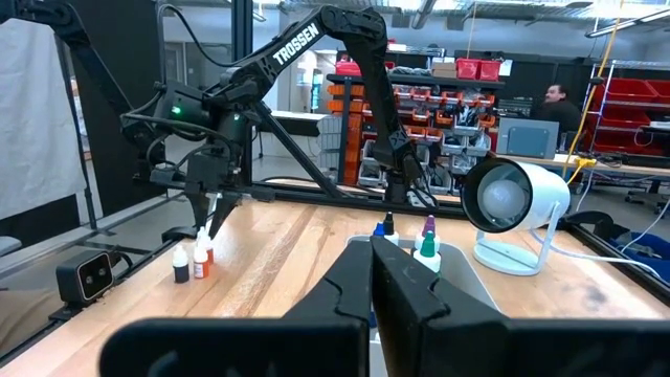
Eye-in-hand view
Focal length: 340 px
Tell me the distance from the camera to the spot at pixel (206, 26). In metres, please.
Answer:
about 4.29 m
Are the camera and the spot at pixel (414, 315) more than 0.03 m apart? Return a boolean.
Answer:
true
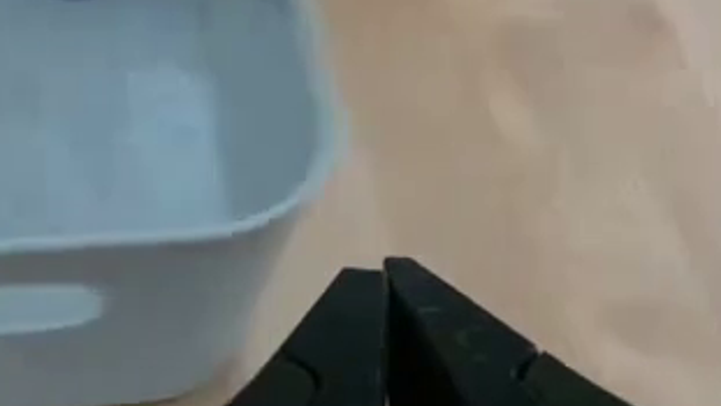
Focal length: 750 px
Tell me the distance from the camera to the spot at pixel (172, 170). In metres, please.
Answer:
about 0.21 m
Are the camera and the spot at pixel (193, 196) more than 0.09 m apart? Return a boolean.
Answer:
true
